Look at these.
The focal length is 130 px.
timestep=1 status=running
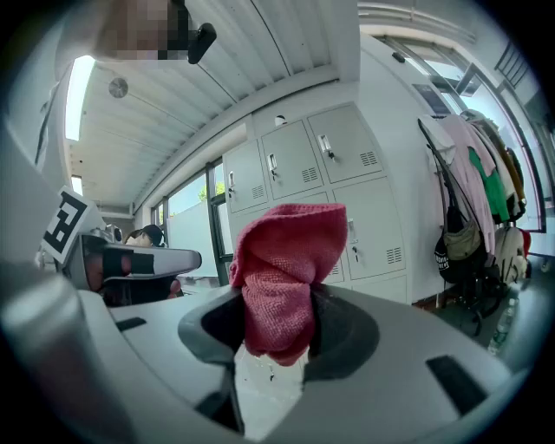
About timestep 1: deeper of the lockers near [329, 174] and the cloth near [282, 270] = the lockers
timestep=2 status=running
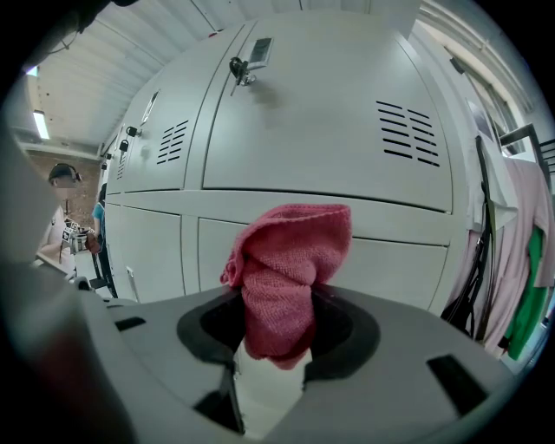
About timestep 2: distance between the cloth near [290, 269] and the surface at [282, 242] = 17 millimetres
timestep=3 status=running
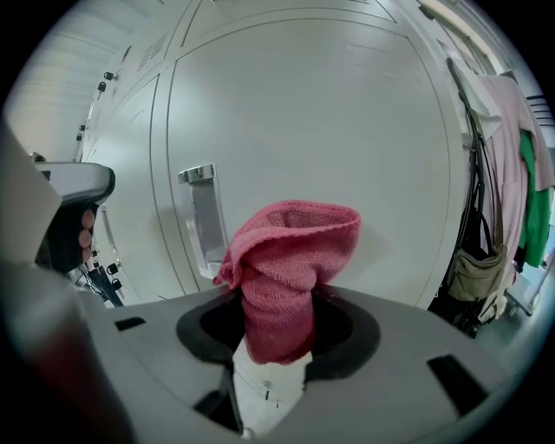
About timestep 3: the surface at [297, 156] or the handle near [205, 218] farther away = the handle near [205, 218]
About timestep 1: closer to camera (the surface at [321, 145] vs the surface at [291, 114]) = the surface at [321, 145]
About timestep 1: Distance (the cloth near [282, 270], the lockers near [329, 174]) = 633 millimetres
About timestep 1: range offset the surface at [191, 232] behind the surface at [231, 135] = 650 millimetres
